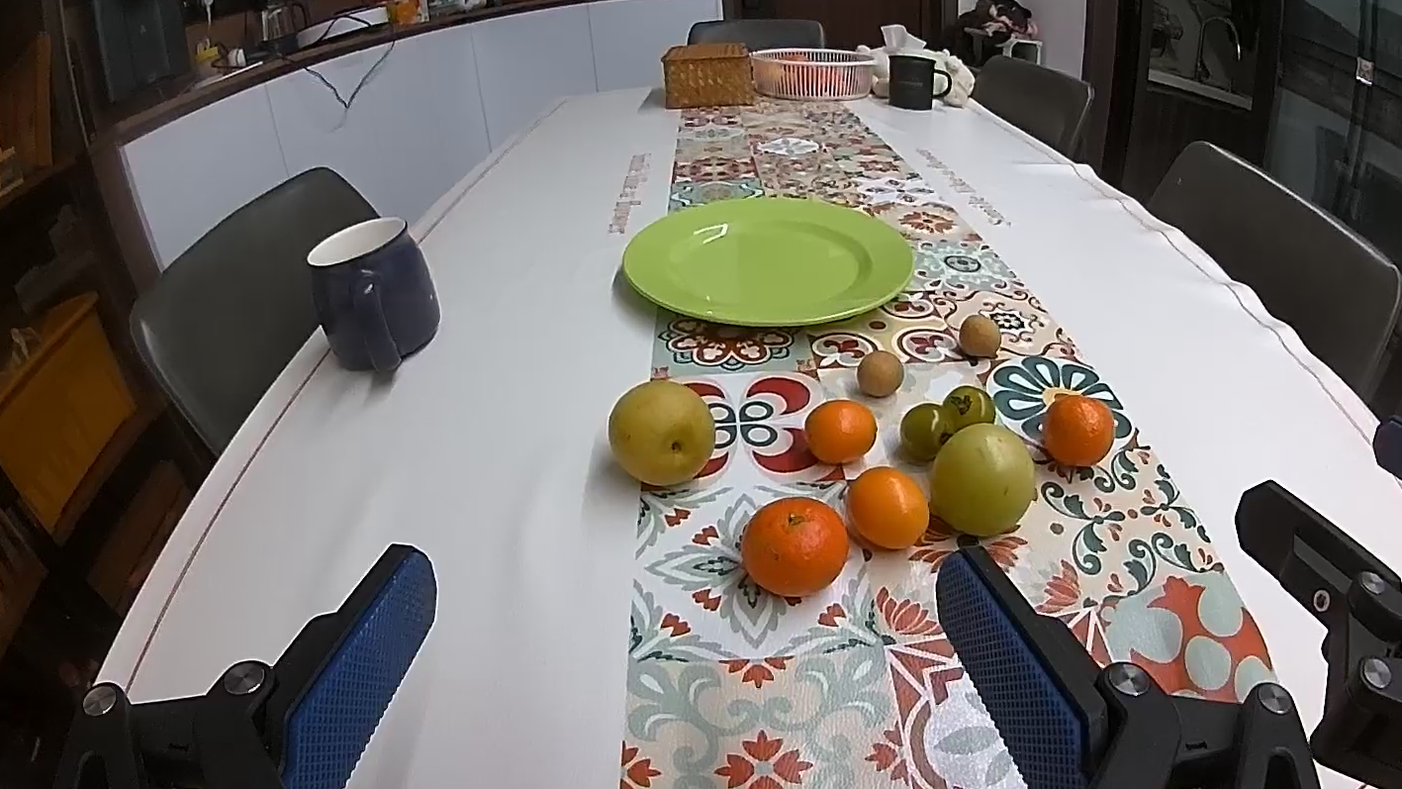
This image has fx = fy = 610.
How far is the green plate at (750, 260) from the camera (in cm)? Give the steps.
Physical size ~ 21.8 cm
Edges: (622, 261), (913, 261)
Size in the image = 913 - 622 = 291 px
Depth = focal length * physical size / size in the image = 610 * 21.8 / 291 = 45.7 cm
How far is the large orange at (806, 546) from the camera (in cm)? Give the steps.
Physical size ~ 4.2 cm
Edges: (742, 546), (849, 546)
Size in the image = 849 - 742 = 107 px
Depth = focal length * physical size / size in the image = 610 * 4.2 / 107 = 23.9 cm
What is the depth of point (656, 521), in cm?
27.5
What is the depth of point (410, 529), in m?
0.277
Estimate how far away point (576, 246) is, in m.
0.538
